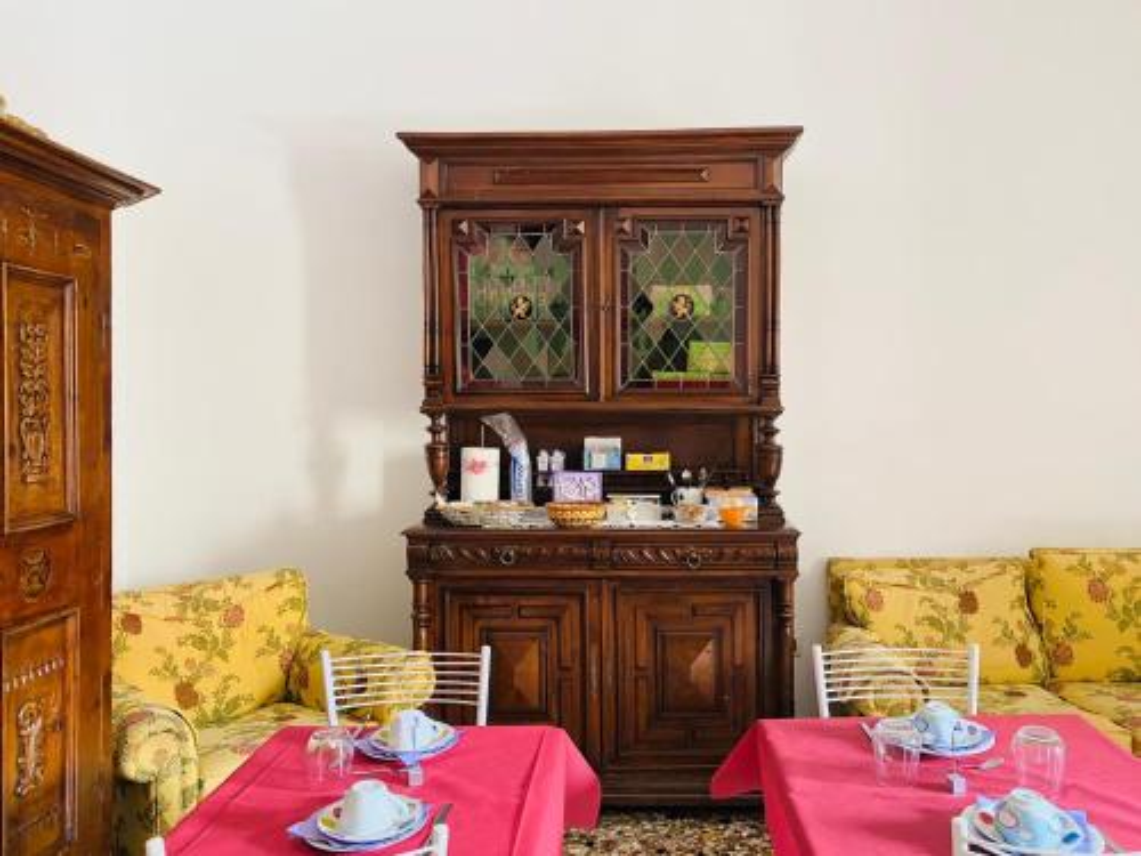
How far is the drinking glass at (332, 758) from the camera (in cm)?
178.7
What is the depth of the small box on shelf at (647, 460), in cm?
362.3
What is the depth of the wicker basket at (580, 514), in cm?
331.4
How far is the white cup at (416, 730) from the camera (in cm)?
188.7
